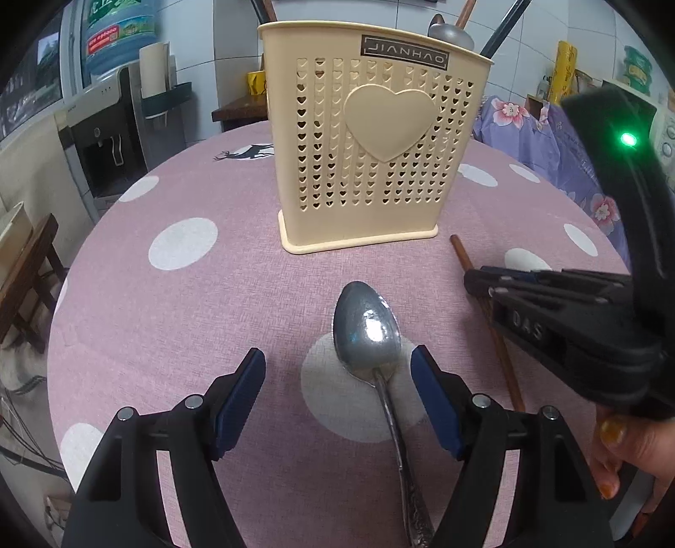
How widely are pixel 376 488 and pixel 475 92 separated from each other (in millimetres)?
228

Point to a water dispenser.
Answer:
(110, 126)

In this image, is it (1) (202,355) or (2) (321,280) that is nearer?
(1) (202,355)

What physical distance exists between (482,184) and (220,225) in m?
0.329

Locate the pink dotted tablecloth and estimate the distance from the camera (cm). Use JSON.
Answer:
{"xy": [190, 304], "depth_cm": 15.5}

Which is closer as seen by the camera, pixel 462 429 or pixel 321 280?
pixel 462 429

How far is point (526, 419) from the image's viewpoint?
6.1cm

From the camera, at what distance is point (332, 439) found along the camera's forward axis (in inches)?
4.27

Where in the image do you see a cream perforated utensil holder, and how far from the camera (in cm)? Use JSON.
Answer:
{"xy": [371, 152], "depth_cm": 13.9}

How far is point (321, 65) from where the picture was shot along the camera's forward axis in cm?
9.3

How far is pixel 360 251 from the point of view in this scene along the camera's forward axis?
19.4cm

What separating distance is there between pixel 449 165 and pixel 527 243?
0.468 feet

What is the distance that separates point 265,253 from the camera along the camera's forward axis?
0.619 ft

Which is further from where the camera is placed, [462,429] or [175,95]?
[175,95]

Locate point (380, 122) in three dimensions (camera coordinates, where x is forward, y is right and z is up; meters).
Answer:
(0.124, 0.024, 0.090)

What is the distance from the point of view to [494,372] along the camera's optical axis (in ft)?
0.430

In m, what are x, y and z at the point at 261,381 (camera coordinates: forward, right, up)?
(0.106, -0.034, -0.044)

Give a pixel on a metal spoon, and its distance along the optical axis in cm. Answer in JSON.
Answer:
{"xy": [367, 332], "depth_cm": 12.4}

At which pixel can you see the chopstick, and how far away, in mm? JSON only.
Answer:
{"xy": [462, 252], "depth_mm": 195}

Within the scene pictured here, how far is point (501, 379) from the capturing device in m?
0.128

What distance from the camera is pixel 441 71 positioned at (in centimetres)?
10.1
